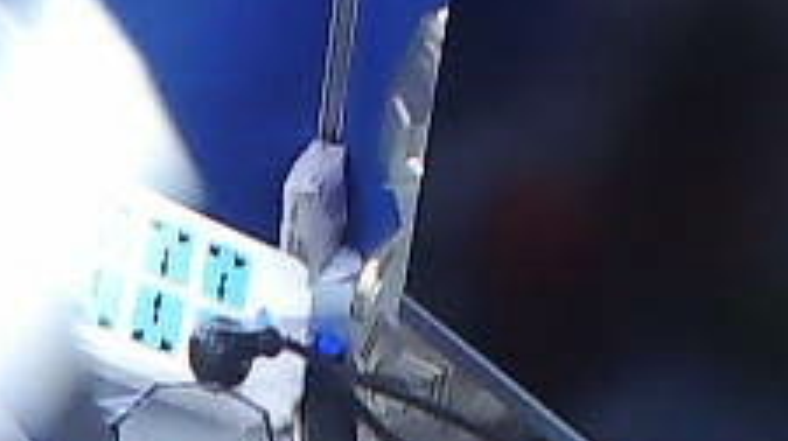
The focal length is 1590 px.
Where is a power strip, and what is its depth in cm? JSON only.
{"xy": [173, 271], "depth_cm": 86.4}
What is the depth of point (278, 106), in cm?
99.1
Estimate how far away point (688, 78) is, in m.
0.572
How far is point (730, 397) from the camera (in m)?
0.603
